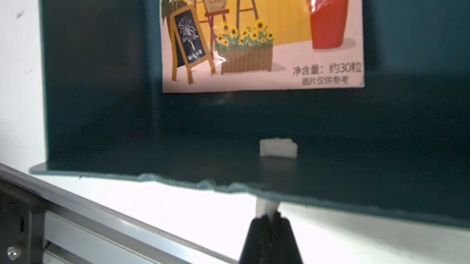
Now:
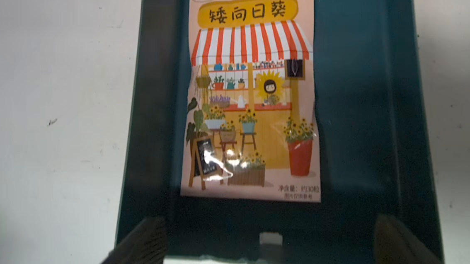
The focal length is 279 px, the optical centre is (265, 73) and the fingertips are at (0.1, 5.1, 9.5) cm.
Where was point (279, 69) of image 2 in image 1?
out of view
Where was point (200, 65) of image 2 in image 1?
out of view
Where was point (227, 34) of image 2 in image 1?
out of view
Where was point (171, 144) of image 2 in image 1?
[144, 24]
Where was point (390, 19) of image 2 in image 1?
out of view
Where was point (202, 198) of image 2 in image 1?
[191, 94]
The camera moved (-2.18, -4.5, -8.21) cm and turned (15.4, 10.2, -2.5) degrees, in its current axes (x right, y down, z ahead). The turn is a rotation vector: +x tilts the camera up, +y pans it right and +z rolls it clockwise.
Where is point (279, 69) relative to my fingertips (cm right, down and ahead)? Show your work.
In image 1: out of view, so can't triangulate
Depth: about 23.4 cm
Right of the camera = (x - centre x) * depth / focal length = (279 - 265) * 23.4 / 279 = 1.2 cm
Down from the camera = (y - centre y) * depth / focal length = (69 - 73) * 23.4 / 279 = -0.3 cm
From the fingertips = (right, down, depth) - fingertips = (1.2, -0.3, 23.4) - (0.1, 5.1, 9.5) = (1.1, -5.4, 13.9) cm
Between the fingers? no
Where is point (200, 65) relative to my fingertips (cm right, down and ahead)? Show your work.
In image 1: out of view, so can't triangulate
Depth: about 24.6 cm
Right of the camera = (x - centre x) * depth / focal length = (200 - 265) * 24.6 / 279 = -5.7 cm
Down from the camera = (y - centre y) * depth / focal length = (65 - 73) * 24.6 / 279 = -0.7 cm
From the fingertips = (right, down, depth) - fingertips = (-5.7, -0.7, 24.6) - (0.1, 5.1, 9.5) = (-5.8, -5.8, 15.1) cm
Between the fingers? no
